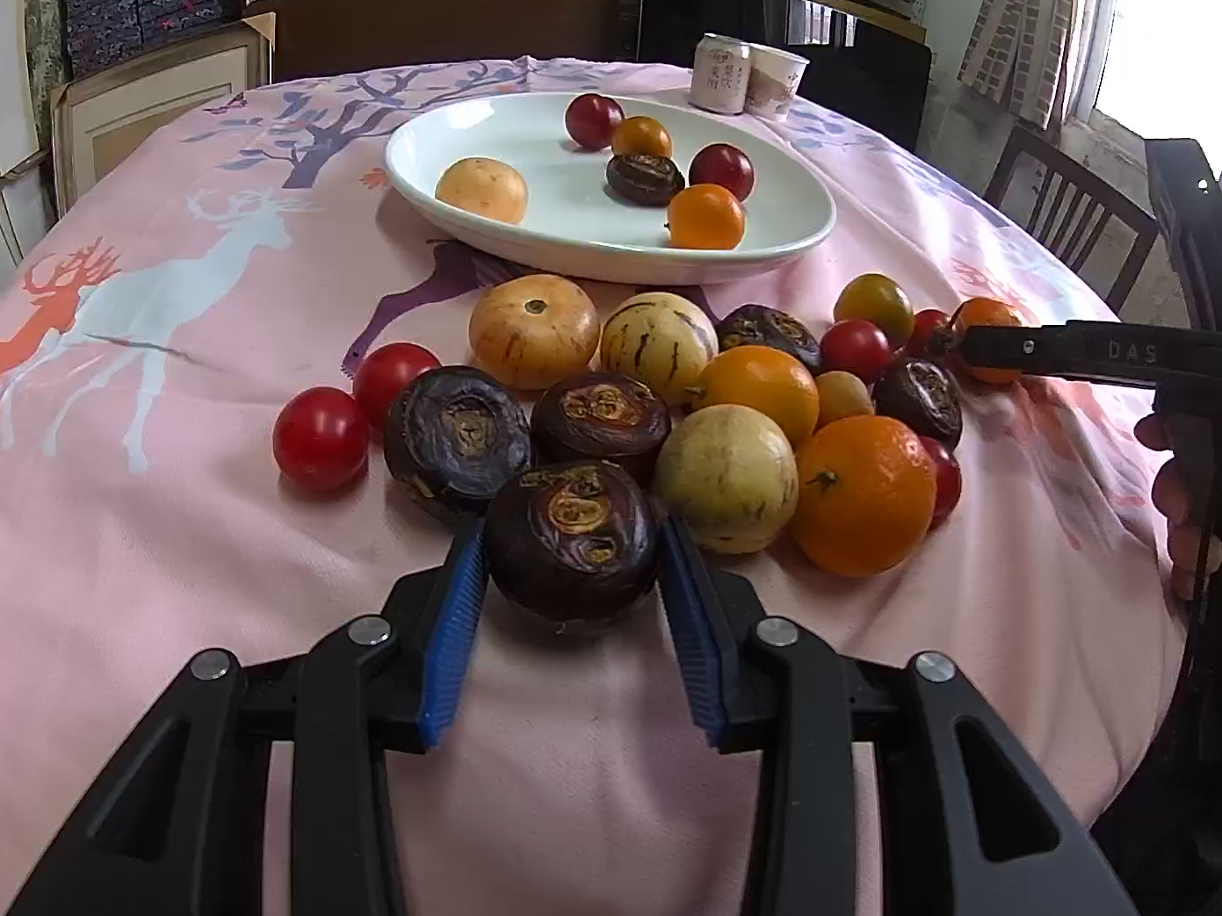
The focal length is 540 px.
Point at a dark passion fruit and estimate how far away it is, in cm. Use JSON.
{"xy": [571, 533], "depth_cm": 10.7}
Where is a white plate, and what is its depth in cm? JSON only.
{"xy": [786, 224], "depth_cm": 27.6}
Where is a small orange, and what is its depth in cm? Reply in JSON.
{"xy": [864, 509], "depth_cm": 11.8}
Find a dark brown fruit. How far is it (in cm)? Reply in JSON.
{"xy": [615, 418], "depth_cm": 15.1}
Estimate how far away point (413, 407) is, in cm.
13.4
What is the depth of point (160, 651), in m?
0.097
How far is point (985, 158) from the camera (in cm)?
115.7
